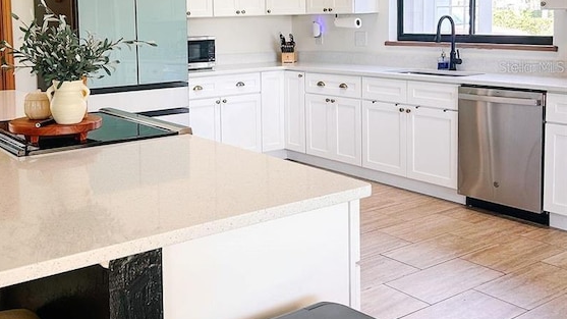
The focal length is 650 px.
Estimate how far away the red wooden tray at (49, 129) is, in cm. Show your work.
Edges: (9, 131), (100, 125)
Physical size: about 30.4 cm
Size in pixels = sqrt((100 - 9)^2 + (131 - 125)^2) = 91 px
Depth = focal length * physical size / size in pixels = 650 * 30.4 / 91 = 217.1 cm
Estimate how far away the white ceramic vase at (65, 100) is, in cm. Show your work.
Edges: (68, 81), (68, 125)
Physical size: about 14.8 cm
Size in pixels = 125 - 81 = 44 px
Depth = focal length * physical size / size in pixels = 650 * 14.8 / 44 = 218.6 cm
